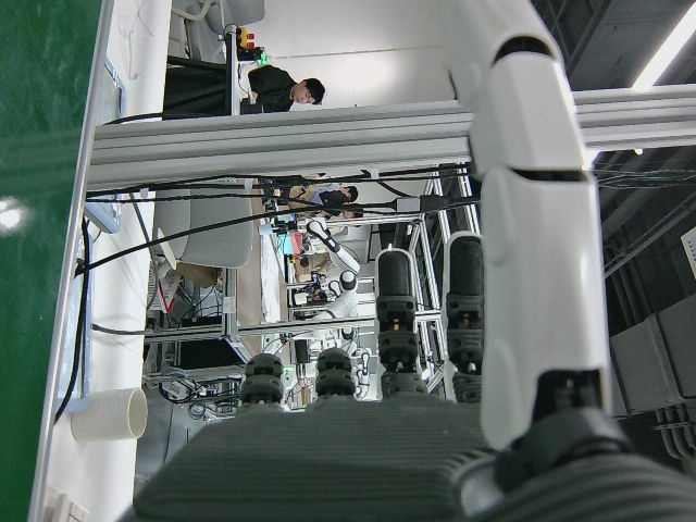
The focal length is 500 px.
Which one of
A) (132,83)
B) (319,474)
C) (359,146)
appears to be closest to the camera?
(319,474)

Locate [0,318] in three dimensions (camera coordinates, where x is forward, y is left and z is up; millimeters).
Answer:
(240, 167, -26)

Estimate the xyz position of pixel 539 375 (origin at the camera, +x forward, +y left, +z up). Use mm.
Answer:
(95, -36, -21)

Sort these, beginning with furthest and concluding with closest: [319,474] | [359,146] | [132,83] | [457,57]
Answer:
1. [132,83]
2. [359,146]
3. [457,57]
4. [319,474]

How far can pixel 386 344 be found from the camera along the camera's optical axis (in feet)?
0.746

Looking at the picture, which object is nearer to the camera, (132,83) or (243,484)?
(243,484)

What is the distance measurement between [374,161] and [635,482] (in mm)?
479

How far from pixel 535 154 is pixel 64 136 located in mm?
312

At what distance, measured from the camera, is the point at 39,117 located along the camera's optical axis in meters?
0.288

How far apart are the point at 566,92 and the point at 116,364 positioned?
1.032 m

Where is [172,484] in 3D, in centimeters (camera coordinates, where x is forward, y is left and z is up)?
(9.5, 3.3, -4.1)

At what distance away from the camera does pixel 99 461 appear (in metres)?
0.864

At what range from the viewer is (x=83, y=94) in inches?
13.71

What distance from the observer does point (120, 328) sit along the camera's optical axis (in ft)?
3.300

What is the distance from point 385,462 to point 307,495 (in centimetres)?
2.4

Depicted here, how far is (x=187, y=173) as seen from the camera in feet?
1.693

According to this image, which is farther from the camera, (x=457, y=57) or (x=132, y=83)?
(x=132, y=83)

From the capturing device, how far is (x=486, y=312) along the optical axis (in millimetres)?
108

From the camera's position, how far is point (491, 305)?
4.14 inches

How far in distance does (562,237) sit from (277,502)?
0.265ft

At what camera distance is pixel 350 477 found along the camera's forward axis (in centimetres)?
9.3

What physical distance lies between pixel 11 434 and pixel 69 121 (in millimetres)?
194
